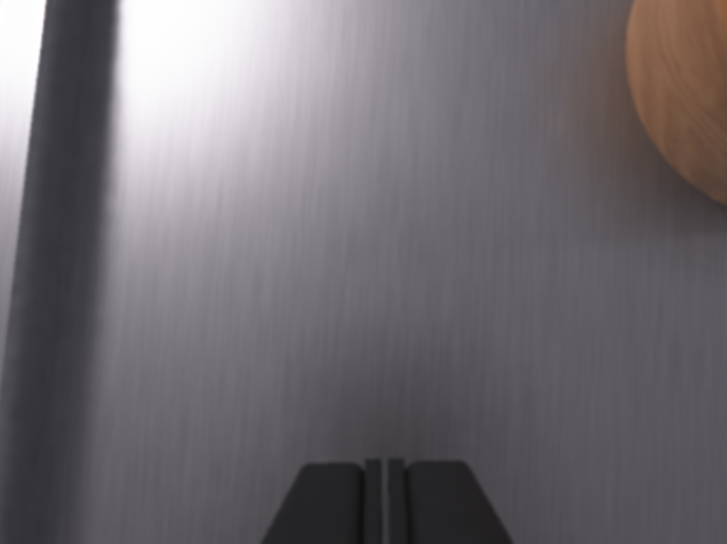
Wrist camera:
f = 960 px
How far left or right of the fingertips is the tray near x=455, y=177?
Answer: Right by 1.3 centimetres
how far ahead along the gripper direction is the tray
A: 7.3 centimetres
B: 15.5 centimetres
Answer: A
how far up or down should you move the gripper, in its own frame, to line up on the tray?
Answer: Up by 0.7 centimetres
